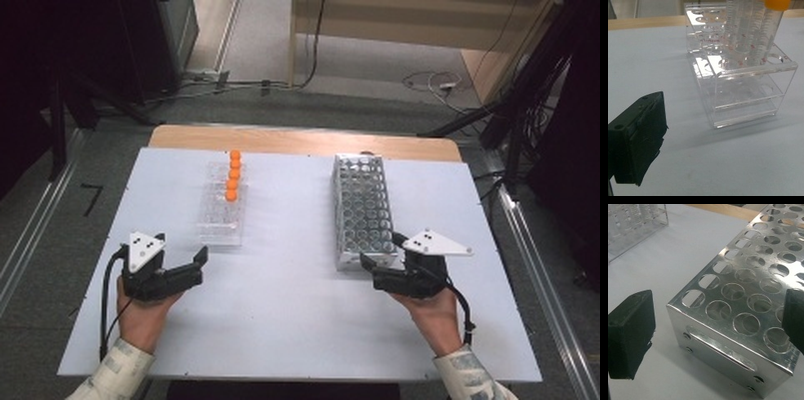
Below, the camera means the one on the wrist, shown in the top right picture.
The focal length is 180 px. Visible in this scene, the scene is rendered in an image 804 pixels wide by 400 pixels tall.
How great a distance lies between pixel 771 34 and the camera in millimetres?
175

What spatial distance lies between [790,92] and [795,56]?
10.1 centimetres

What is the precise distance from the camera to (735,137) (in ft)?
0.612

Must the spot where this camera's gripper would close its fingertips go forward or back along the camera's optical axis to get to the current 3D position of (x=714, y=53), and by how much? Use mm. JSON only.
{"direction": "forward", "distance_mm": 59}

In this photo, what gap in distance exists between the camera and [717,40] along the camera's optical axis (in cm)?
18.7

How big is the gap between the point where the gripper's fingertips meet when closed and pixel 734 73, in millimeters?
45

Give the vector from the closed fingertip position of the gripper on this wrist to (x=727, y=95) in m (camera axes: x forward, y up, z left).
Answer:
(0.063, 0.004, -0.003)

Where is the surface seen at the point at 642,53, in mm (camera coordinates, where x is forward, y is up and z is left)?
(293, 72, 101)

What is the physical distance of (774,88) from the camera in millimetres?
178

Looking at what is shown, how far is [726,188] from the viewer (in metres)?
0.152

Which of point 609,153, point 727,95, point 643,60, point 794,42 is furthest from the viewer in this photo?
point 794,42

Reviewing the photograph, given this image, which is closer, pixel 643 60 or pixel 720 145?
pixel 720 145

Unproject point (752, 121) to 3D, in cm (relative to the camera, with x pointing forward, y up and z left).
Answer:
(20.1, -2.7, -5.4)

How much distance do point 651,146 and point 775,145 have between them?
142mm

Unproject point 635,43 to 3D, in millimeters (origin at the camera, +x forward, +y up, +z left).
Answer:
(312, 93, 120)

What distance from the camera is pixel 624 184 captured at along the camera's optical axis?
0.493 ft

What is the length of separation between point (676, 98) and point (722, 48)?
8.8 centimetres

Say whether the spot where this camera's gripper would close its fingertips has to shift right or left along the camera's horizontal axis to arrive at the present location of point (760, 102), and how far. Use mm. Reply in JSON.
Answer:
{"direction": "right", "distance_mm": 45}

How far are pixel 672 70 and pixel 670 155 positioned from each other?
0.435ft

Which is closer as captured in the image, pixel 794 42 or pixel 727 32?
pixel 727 32

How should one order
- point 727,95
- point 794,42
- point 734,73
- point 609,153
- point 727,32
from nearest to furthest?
point 609,153, point 734,73, point 727,95, point 727,32, point 794,42

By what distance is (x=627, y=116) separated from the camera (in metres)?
0.074

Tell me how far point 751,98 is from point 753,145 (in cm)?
4.8

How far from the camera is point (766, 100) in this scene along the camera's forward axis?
20.0 cm

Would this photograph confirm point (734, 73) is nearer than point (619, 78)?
Yes

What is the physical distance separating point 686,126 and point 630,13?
2.237 meters

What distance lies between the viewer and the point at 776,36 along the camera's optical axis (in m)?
0.345
